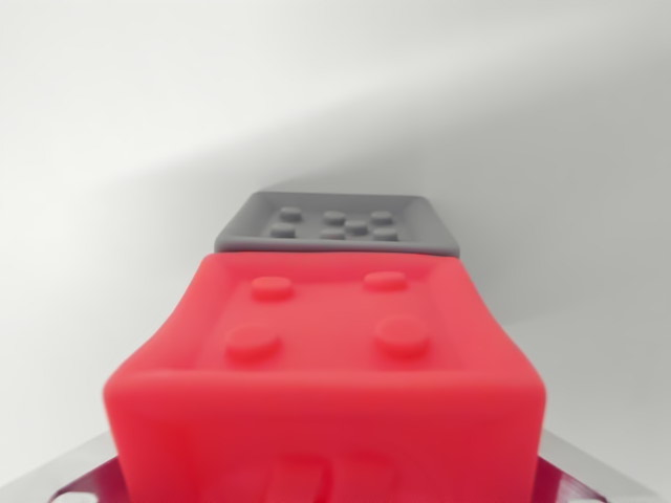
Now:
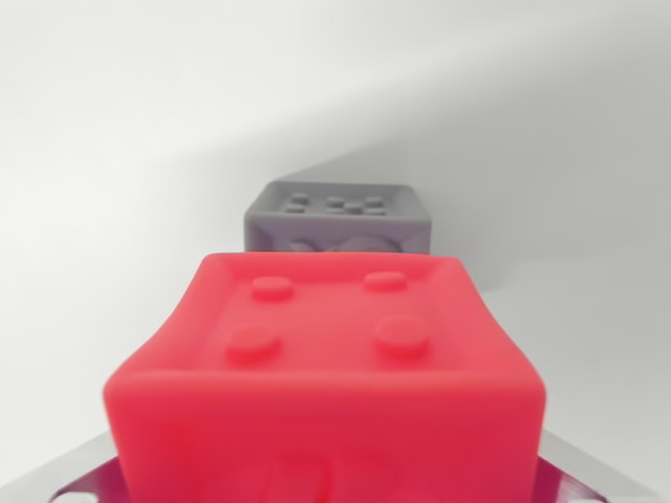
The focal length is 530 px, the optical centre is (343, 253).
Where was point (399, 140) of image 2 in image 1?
[411, 143]
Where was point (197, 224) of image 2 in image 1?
[167, 245]
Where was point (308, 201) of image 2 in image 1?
[301, 218]
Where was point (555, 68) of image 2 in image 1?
[600, 54]
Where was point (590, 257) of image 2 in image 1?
[639, 280]
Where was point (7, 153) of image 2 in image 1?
out of view
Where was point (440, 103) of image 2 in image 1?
[461, 96]
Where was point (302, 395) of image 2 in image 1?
moved
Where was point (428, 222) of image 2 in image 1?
[453, 248]
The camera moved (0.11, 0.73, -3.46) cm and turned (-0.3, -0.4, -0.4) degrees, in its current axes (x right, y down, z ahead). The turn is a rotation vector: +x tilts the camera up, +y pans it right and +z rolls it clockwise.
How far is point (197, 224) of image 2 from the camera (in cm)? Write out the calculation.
In image 1: (167, 245)
Lens distortion: small
Corrected for the turn = (167, 245) rotated by (0.3, 0.4, 0.4) degrees = (171, 241)
Disparity in x = 171 - 197 = -26 px
Pixels from centre = 171 - 343 = -172 px
Depth = (focal length * move right - pixels from centre * move ahead) / disparity = (530 * 0.11 - (-172) * (-3.46)) / (-26) = (58.3 - 595.12) / (-26) = -536.82 / (-26) = 20.6 cm
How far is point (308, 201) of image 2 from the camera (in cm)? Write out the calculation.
In image 1: (301, 218)
Lens distortion: small
Corrected for the turn = (301, 218) rotated by (0.3, 0.4, 0.4) degrees = (305, 215)
Disparity in y = 215 - 201 = 14 px
Pixels from centre = 215 - 253 = -38 px
Depth = (focal length * move down - pixels from centre * move ahead) / disparity = (530 * 0.73 - (-38) * (-3.46)) / 14 = (386.9 - 131.48) / 14 = 255.42 / 14 = 18.2 cm
